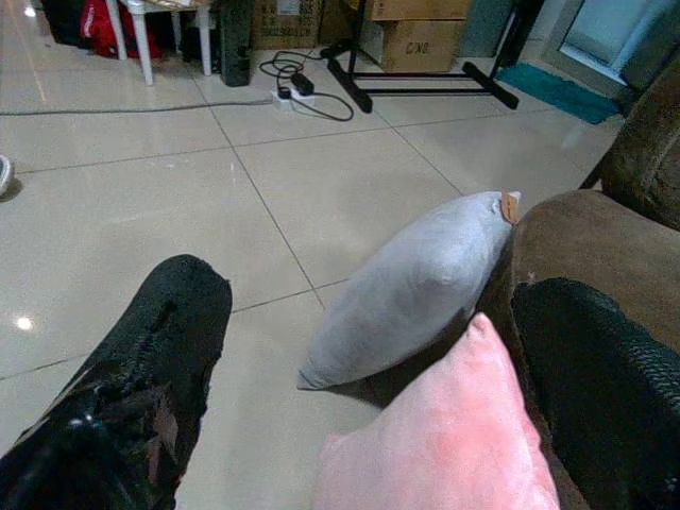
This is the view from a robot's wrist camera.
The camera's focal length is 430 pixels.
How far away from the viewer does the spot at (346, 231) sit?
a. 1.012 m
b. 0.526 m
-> a
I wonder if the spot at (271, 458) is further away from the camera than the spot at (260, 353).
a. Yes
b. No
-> b
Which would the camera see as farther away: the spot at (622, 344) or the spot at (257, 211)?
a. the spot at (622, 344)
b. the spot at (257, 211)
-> b
